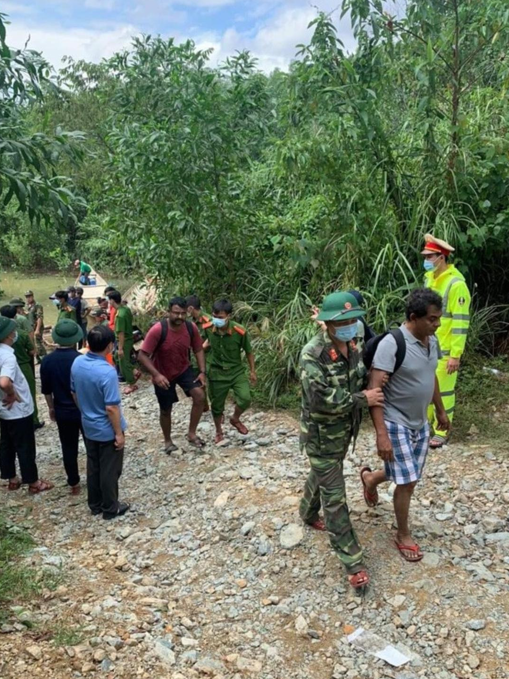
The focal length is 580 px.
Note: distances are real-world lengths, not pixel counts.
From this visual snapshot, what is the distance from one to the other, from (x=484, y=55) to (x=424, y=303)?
5186 mm

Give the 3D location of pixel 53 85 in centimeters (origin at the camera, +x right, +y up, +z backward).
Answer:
(-154, 194, -448)

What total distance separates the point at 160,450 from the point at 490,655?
12.5ft

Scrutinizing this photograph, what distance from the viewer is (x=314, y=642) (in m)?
3.18

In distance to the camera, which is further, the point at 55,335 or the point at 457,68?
the point at 457,68

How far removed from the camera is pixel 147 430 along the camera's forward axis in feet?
22.1

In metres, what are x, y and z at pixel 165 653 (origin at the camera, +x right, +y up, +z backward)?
(-0.49, -1.71, -3.11)

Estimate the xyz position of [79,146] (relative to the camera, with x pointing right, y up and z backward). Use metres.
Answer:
(-1.20, 1.32, -4.01)

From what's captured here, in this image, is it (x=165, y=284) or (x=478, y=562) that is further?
(x=165, y=284)

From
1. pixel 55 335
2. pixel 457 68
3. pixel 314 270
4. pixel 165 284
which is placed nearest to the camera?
pixel 55 335

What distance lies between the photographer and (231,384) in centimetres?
582

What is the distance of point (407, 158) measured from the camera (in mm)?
6981

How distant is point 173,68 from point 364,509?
6.36 metres

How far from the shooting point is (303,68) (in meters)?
6.68

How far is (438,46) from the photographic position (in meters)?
6.16

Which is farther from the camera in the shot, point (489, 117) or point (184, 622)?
point (489, 117)

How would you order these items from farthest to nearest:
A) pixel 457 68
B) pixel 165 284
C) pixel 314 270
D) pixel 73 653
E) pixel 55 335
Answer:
pixel 165 284
pixel 314 270
pixel 457 68
pixel 55 335
pixel 73 653

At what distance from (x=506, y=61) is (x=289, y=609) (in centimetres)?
685

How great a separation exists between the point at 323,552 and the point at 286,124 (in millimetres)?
5402

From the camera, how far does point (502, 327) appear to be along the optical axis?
23.2 ft

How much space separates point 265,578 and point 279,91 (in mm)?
7520

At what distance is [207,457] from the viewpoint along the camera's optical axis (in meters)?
5.68

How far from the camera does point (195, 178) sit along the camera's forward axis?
25.0 feet
